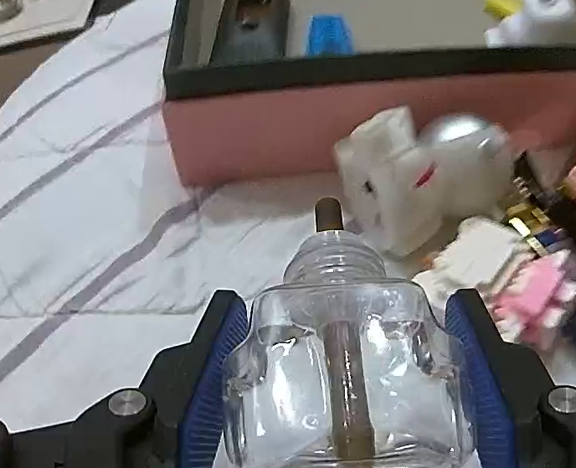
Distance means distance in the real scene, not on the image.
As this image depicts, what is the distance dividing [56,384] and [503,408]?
147 millimetres

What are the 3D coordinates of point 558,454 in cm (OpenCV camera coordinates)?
(4.0, 3.5, 6.7)

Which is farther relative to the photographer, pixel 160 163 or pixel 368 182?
pixel 160 163

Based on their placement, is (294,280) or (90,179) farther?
(90,179)

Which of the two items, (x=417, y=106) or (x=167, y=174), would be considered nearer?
(x=417, y=106)

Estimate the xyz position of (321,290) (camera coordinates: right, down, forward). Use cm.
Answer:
(0.7, 1.3, 11.5)

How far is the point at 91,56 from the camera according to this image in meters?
0.298

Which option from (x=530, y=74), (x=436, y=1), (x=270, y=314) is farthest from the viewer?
(x=436, y=1)

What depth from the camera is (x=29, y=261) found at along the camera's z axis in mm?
198

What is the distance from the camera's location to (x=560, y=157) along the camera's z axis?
225 mm

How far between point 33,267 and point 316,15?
21.2 centimetres

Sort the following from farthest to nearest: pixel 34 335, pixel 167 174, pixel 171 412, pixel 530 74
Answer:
pixel 167 174 > pixel 530 74 > pixel 34 335 > pixel 171 412

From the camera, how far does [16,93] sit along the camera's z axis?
0.280 meters

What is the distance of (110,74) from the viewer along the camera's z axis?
0.926ft

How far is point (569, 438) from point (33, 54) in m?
1.090

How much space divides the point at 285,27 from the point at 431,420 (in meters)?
0.249

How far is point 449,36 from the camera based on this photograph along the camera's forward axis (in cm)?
29.4

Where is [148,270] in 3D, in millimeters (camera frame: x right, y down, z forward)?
(-54, 15, 195)

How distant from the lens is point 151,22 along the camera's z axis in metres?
0.322

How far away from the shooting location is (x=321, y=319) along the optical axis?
111mm

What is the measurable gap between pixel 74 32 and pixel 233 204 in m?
0.878

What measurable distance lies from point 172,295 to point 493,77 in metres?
0.156

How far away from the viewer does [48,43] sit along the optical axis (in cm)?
90.4
